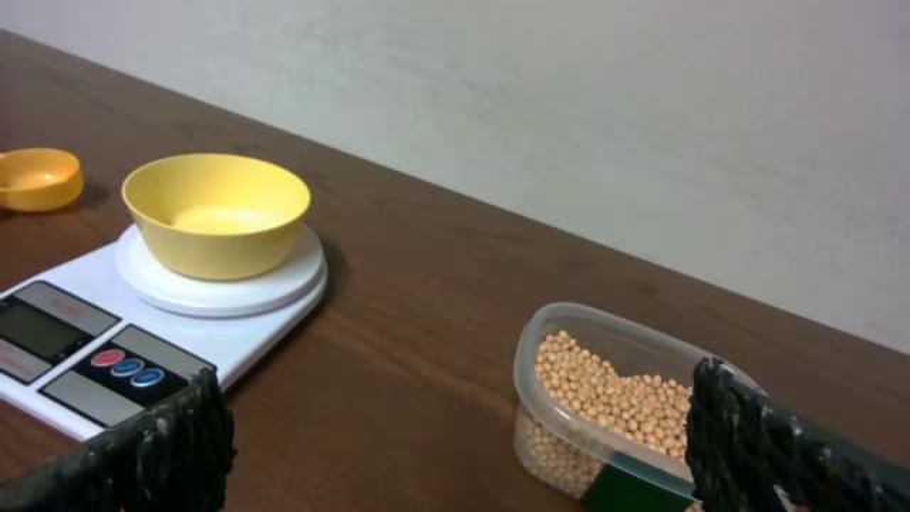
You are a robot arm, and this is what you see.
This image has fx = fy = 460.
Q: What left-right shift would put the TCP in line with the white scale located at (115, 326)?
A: left 20.7 cm
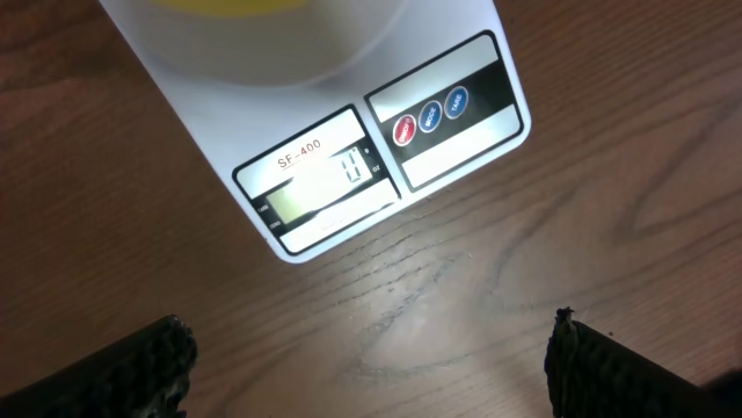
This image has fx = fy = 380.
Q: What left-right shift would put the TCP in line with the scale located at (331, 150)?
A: left 2.0 cm
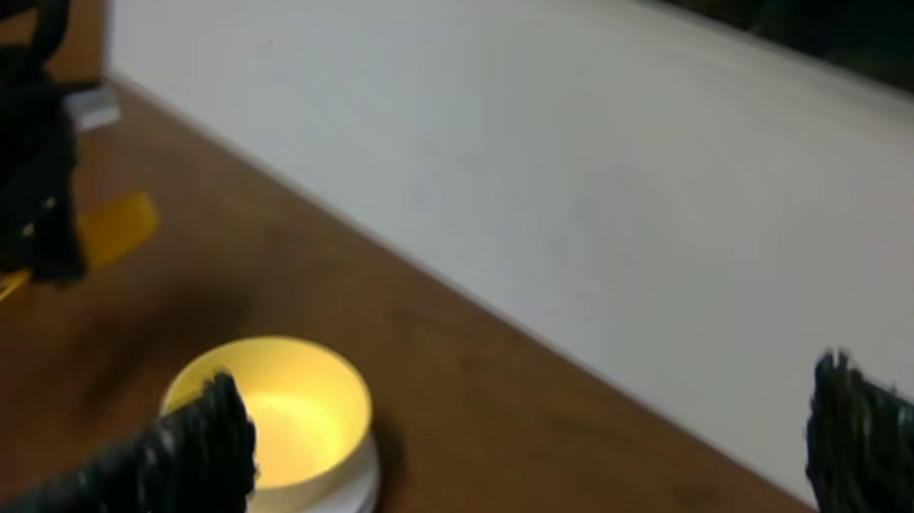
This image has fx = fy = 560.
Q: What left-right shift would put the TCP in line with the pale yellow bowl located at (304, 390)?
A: left 14.9 cm
